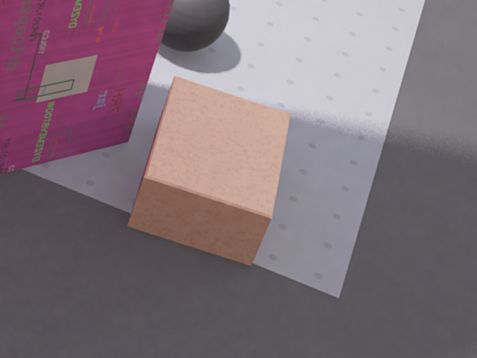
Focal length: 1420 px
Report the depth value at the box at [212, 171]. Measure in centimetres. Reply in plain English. About 55.8 cm from the camera.
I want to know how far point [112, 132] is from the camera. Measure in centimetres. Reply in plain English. 58.8 cm from the camera.
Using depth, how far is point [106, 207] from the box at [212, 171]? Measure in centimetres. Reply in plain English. I get 4.6 cm.
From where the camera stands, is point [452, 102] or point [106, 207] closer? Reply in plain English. Point [106, 207] is the nearer one.
